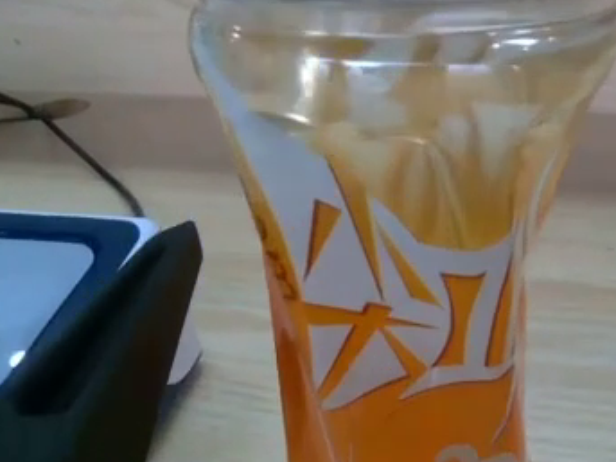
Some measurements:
Input: Where along the depth axis is the surface at <38, 40>, counting from the camera? No need to be exact.
Output: 56 centimeters
Input: The surface at <239, 315> or the surface at <8, 263>, farther from camera?
Output: the surface at <239, 315>
Input: I'd like the distance from the camera to the surface at <78, 435>. No need to be exact.
Output: 8 centimeters
